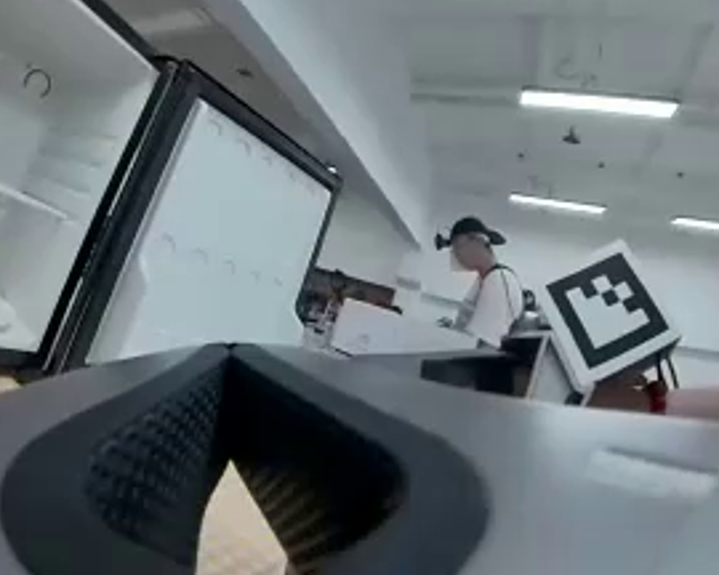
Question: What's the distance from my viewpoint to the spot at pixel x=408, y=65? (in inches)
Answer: Around 159.1 inches.

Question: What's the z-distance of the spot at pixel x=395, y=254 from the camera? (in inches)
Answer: It's 272.2 inches away.

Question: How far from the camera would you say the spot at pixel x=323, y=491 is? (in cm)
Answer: The depth is 9.0 centimetres.

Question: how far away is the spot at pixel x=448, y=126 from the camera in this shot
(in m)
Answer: 4.947 metres.

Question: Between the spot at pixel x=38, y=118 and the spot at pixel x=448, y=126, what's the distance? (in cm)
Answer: Just about 511.0 centimetres.

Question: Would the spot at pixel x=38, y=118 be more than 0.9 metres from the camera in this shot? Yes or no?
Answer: No

